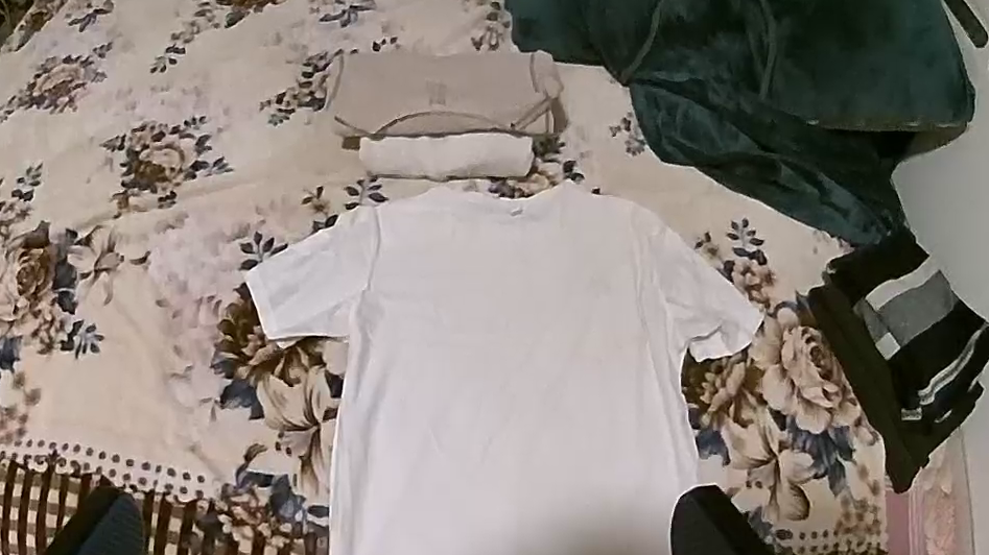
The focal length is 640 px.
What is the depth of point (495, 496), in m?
0.619
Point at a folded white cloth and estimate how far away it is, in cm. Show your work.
Pixel: (448, 158)
Edge pixels: (361, 161), (534, 154)
Span in the image = √((534 − 361)² + (161 − 154)²) = 173 px
Real span ≈ 22.9 cm
Depth = focal length × real span / span in the image = 640 × 22.9 / 173 = 84.7 cm
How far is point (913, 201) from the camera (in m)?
0.790
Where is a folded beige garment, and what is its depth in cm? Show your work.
Pixel: (443, 95)
Edge pixels: (328, 93), (559, 94)
Span in the image = √((559 − 328)² + (94 − 93)²) = 231 px
Real span ≈ 30.7 cm
Depth = focal length × real span / span in the image = 640 × 30.7 / 231 = 85.1 cm
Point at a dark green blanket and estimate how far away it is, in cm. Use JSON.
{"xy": [735, 1], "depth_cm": 86.5}
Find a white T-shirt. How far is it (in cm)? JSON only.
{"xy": [505, 397], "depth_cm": 67.4}
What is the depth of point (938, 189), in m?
0.739
